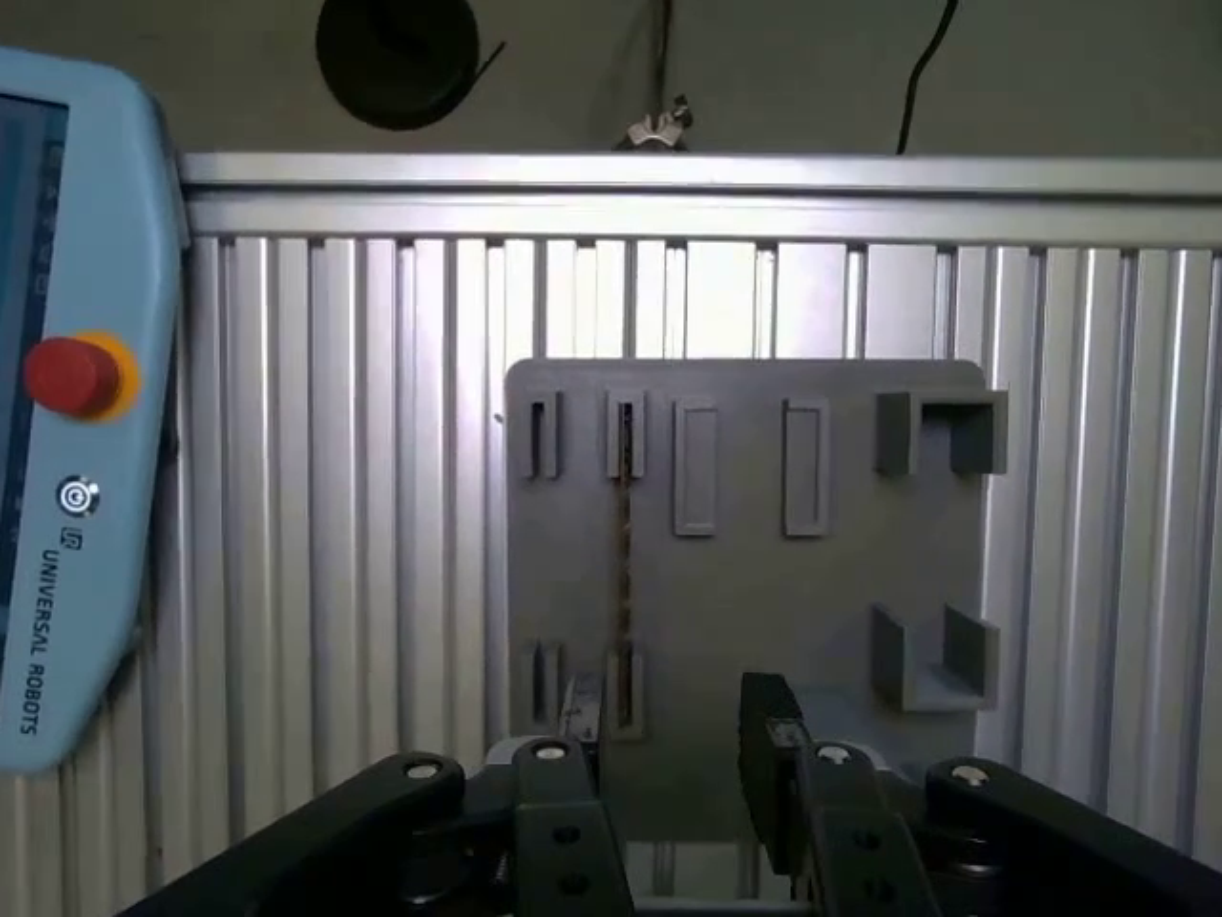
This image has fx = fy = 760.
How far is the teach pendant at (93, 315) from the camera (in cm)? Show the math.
True size: about 26.5 cm
Opposite edges: (93, 63), (93, 713)
Apparent size = 713 - 63 = 650 px
Depth = focal length * true size / apparent size = 760 * 26.5 / 650 = 31.0 cm
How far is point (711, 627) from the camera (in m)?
0.331
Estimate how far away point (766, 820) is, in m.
0.123
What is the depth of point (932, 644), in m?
0.331
